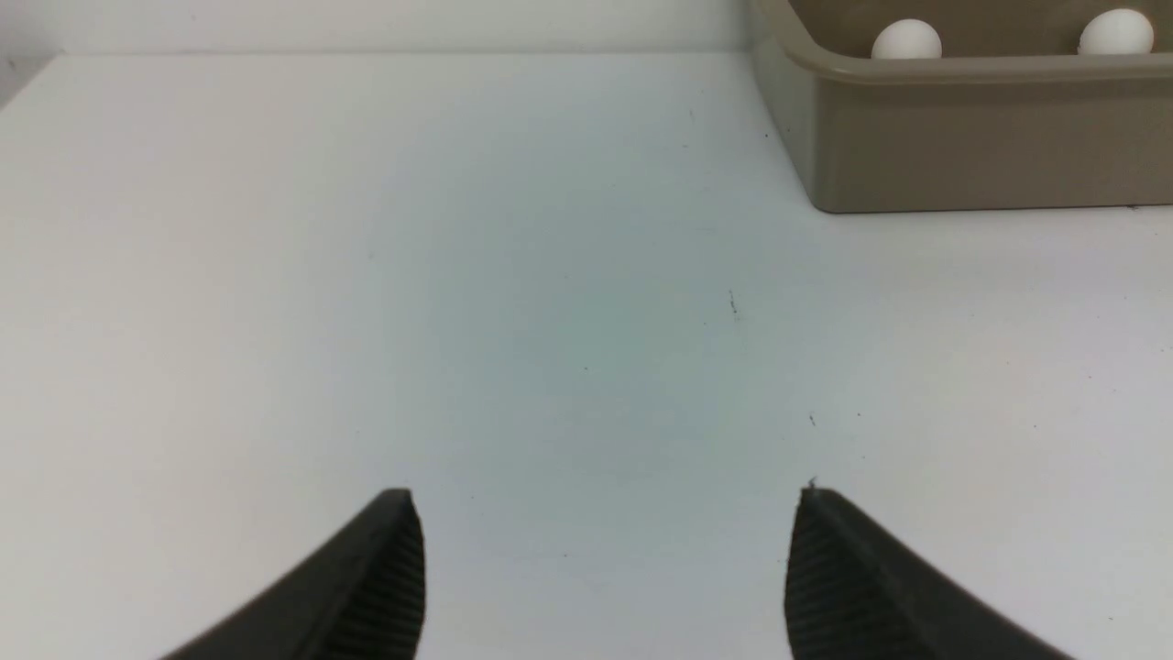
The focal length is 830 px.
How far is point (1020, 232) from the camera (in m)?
0.412
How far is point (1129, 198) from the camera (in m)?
0.416
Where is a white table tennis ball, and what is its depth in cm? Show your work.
Position in the image: (905, 42)
Edge pixels: (876, 38), (939, 38)
Span in the image = 939 − 876 = 63 px
Real span ≈ 3.6 cm
Distance = focal length × real span / span in the image = 830 × 3.6 / 63 = 47.4 cm
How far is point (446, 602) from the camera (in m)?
0.262
